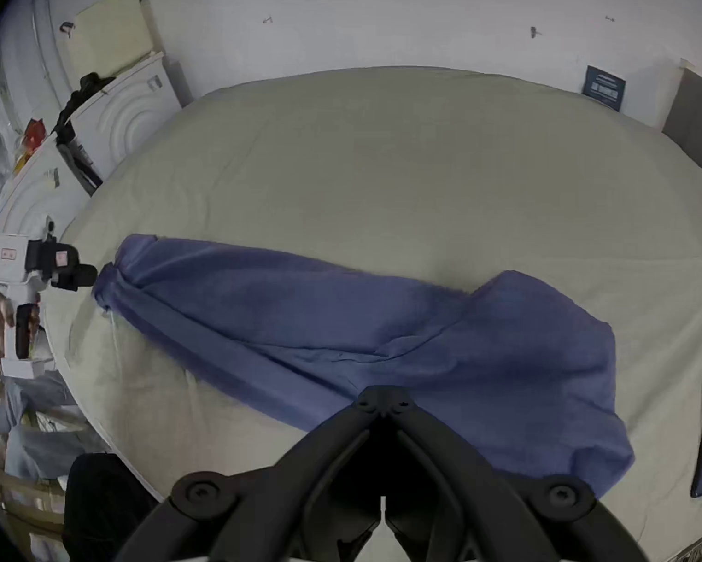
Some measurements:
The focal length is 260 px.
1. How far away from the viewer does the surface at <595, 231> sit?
21.7 cm.
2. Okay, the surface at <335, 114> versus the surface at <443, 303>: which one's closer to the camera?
The surface at <443, 303>.
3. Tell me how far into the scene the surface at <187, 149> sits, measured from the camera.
53.4 cm.
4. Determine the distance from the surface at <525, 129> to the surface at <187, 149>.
76.2 cm.
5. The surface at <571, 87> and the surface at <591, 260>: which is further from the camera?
The surface at <571, 87>.
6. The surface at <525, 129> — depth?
35.1 cm.
